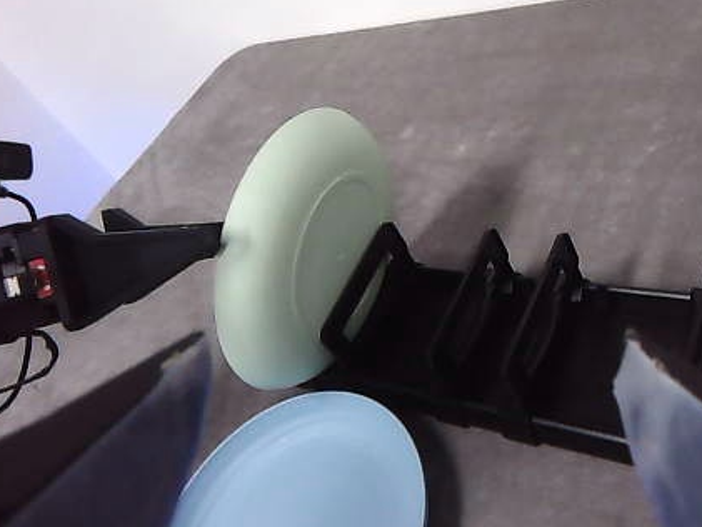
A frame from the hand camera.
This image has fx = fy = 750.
Question: Along the gripper's own up/down axis, how far is the blue plate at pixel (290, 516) from the gripper's pointing line? Give it in centimetres.
Answer: down: 30.4

Question: How far forward until the jaws are level with the blue plate? Give it in centimetres. Leave out the unit.
Answer: 28.1

Question: The blue plate right of the gripper? Return a boolean.
Answer: False

